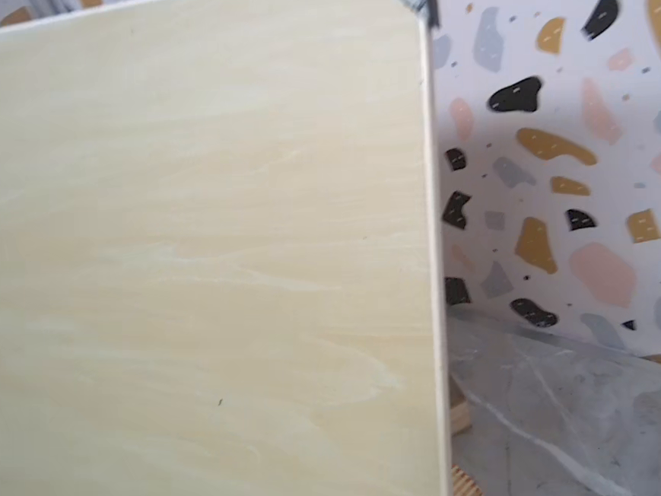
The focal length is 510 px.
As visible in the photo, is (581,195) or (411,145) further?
(581,195)

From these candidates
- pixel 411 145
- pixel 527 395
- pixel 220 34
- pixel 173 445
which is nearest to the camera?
pixel 411 145

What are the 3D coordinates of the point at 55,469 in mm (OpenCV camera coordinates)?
(-168, 132, 365)

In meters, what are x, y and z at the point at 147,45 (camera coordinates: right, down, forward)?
(-0.081, -0.087, 0.259)

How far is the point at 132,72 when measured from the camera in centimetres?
26.7

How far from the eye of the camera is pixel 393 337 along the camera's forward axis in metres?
0.217

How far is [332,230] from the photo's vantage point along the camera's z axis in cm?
22.4

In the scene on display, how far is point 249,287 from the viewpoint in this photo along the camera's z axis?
25.4 centimetres

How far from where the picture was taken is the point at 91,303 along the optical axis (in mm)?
315

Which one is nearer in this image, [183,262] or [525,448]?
[183,262]

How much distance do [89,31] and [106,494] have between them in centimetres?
24.7

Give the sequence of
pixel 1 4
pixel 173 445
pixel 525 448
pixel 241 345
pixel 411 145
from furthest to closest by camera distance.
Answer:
pixel 1 4 → pixel 525 448 → pixel 173 445 → pixel 241 345 → pixel 411 145

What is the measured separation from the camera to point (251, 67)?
23.1 centimetres

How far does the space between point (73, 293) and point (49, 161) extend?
68 millimetres

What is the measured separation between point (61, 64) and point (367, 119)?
17.5cm

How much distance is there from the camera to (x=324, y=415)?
244 mm

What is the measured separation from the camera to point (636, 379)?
372mm

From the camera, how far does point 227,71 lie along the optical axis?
0.238 metres

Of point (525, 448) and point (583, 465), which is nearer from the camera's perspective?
point (583, 465)

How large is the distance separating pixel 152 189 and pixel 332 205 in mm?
102

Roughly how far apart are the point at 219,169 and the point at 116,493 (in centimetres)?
20.6

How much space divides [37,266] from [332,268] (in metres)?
0.197

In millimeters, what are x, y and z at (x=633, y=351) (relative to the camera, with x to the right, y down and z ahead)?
(271, 87, 413)
